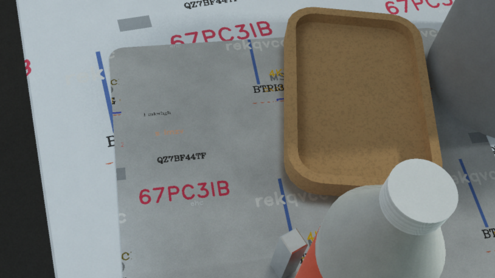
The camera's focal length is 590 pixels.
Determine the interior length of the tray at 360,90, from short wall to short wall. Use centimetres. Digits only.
16.3
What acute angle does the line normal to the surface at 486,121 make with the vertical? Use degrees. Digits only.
89
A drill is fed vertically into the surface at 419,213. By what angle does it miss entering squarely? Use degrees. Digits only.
0
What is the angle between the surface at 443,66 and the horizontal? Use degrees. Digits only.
89
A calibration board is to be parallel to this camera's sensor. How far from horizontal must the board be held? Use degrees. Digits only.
32
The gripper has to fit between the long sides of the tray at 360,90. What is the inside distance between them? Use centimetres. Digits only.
10.5
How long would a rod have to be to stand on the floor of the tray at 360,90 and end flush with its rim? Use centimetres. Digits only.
1.1
